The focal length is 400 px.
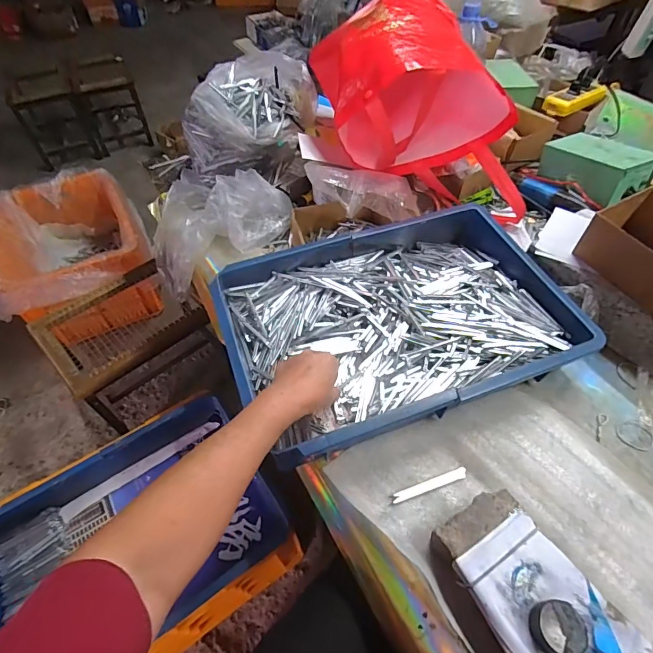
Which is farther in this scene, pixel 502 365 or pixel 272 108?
pixel 272 108

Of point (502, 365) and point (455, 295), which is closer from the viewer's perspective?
point (502, 365)

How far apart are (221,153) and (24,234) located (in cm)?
77.8

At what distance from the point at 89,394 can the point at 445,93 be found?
867 millimetres

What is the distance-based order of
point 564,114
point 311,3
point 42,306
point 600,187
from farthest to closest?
1. point 311,3
2. point 42,306
3. point 564,114
4. point 600,187

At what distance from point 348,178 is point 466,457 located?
0.408m

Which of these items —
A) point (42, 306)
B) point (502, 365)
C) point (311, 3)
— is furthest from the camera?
point (311, 3)

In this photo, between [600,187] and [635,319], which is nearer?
[635,319]

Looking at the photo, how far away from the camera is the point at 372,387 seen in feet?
1.641

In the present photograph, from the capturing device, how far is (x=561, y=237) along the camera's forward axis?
567mm

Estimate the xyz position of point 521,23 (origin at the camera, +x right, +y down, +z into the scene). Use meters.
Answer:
(0.445, -0.692, 0.925)

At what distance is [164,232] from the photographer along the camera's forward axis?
0.732 meters

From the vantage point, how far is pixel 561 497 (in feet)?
1.414

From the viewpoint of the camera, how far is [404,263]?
60.1 centimetres

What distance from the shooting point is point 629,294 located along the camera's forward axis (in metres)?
0.509

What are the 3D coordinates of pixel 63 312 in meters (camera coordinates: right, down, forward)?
(-0.558, -0.030, 0.858)

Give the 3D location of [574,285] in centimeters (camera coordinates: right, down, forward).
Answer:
(33.1, -5.4, 54.1)

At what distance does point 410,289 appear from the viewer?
0.556 metres

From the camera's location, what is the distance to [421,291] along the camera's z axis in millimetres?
566

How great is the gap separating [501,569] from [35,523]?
26.81 inches

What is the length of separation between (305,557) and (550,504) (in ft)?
1.955

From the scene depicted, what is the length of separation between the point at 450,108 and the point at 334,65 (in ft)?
0.807

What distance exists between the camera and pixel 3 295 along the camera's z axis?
3.106ft
